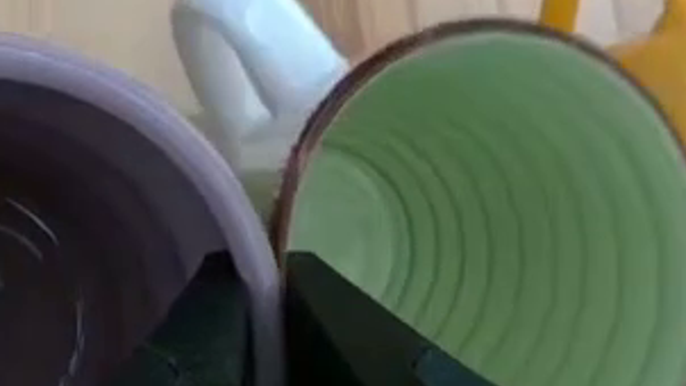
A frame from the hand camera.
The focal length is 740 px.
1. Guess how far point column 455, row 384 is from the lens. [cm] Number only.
7.1
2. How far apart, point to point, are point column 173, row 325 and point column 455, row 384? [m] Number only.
0.029
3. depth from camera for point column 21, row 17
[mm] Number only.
240
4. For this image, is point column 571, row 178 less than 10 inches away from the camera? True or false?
true
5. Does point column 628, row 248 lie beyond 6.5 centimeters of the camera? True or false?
true
